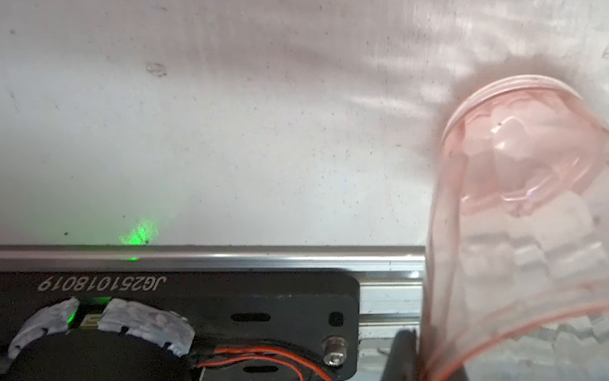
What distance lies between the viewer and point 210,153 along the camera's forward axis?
0.153 meters

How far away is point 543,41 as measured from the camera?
10.7 centimetres

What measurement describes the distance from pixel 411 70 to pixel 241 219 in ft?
0.284

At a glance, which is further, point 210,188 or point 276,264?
point 276,264

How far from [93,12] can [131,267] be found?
10.1 centimetres

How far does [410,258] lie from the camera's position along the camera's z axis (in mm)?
178

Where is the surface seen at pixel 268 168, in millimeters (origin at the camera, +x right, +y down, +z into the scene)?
(-11, -8, 154)

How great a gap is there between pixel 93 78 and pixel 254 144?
0.047 meters

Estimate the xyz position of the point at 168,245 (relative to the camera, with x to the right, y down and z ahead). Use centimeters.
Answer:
(-4.9, 1.8, 18.7)

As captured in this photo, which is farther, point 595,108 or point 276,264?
point 276,264

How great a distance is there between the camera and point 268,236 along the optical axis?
178 mm

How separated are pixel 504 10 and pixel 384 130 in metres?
0.053

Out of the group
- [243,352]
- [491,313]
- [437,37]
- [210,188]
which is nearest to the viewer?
[491,313]

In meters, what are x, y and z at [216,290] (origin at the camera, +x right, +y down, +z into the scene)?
(-0.032, 0.036, 0.190)

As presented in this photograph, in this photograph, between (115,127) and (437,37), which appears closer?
(437,37)

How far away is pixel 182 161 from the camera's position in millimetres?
157

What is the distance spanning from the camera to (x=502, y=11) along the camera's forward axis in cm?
10.4

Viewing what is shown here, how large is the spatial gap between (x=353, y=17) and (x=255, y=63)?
1.26 inches

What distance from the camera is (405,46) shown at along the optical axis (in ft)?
0.381

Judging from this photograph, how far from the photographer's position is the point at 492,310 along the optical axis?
0.238 ft

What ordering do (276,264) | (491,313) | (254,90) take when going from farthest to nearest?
(276,264) > (254,90) > (491,313)

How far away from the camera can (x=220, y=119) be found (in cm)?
14.3

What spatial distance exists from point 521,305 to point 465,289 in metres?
0.011
